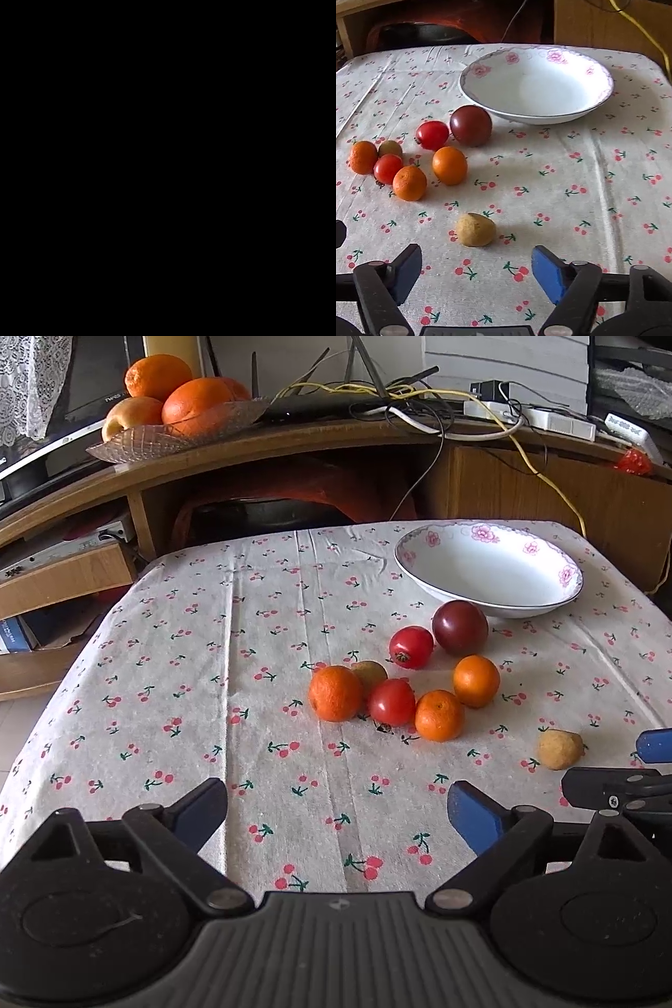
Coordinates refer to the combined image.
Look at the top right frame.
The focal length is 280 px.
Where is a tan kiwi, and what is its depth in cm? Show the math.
Position in the image: (476, 229)
Endpoints: (455, 229), (496, 229)
Span in the image = 496 - 455 = 41 px
True span ≈ 3.0 cm
Depth = focal length × true span / span in the image = 280 × 3.0 / 41 = 20.5 cm
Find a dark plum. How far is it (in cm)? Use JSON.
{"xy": [470, 125], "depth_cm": 26.5}
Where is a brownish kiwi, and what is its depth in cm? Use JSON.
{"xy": [390, 148], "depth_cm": 26.4}
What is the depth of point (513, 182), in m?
0.25
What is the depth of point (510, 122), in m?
0.30
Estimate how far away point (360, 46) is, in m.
0.51
